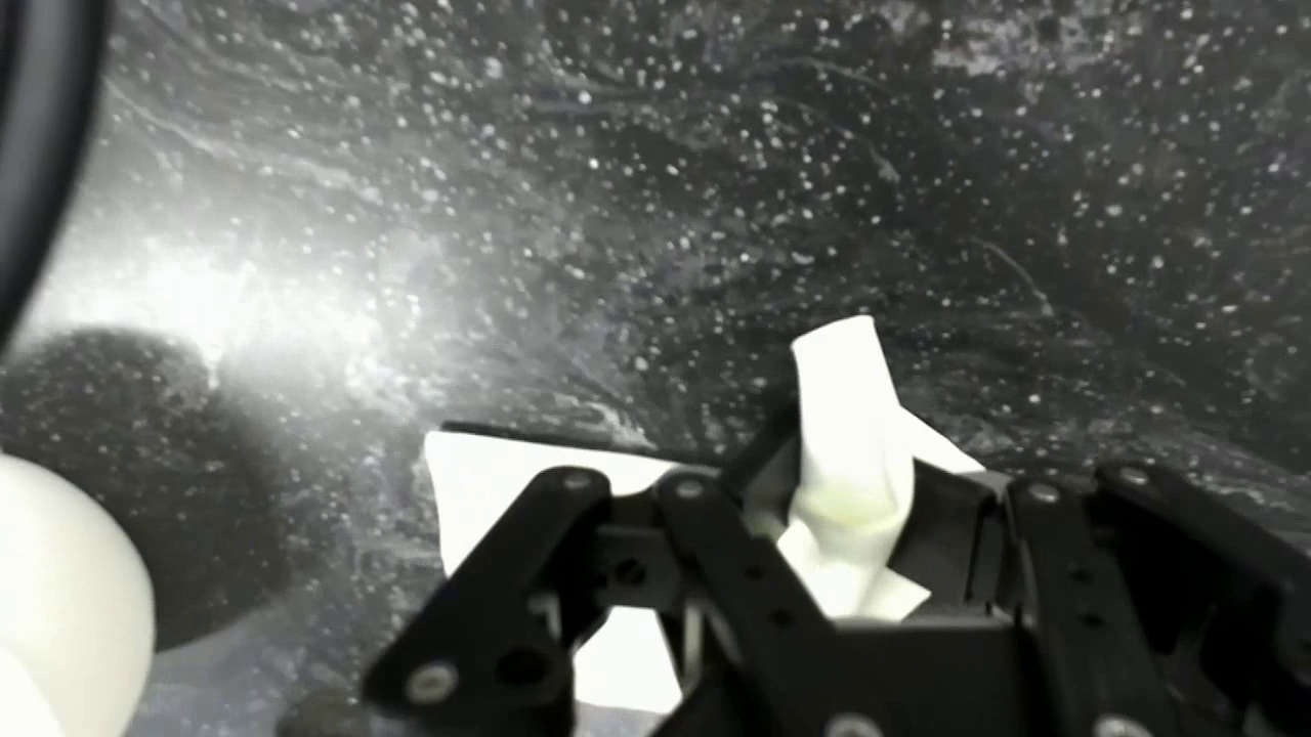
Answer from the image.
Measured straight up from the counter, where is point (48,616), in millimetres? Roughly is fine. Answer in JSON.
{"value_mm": 36}
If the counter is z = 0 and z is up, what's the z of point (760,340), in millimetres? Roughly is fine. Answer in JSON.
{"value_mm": 0}
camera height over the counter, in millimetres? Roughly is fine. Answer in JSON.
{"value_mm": 146}
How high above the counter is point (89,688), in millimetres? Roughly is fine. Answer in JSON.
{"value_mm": 37}
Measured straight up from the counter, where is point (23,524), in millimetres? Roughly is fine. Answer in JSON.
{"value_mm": 21}
